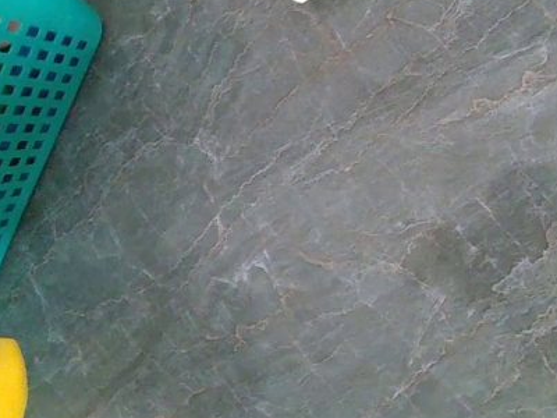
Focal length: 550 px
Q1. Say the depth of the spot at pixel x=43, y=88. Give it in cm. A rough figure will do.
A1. 29 cm.

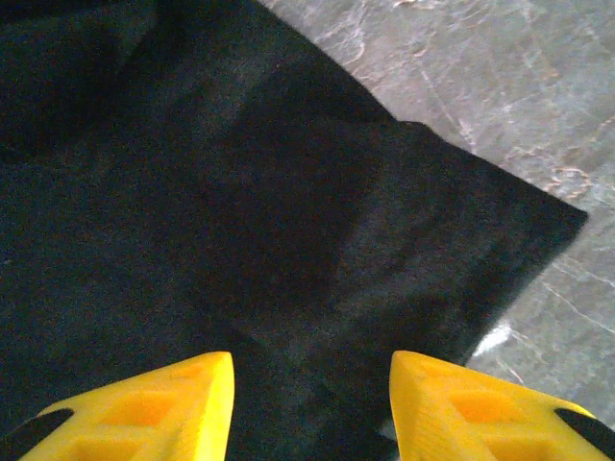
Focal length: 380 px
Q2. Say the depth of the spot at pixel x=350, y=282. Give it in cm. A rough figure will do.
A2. 11 cm.

